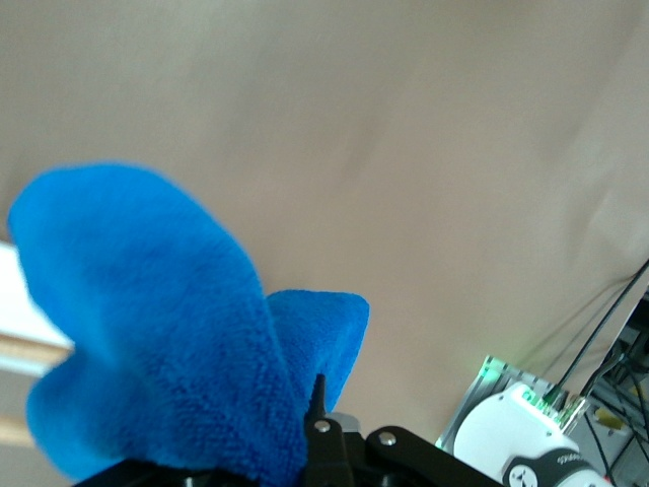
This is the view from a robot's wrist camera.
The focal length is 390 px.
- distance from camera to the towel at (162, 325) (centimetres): 11.4
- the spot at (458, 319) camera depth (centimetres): 54.2
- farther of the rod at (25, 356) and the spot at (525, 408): spot at (525, 408)
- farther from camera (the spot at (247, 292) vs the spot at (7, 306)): spot at (7, 306)
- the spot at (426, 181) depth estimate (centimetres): 47.0
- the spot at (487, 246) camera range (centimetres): 52.7
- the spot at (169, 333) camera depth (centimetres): 11.3
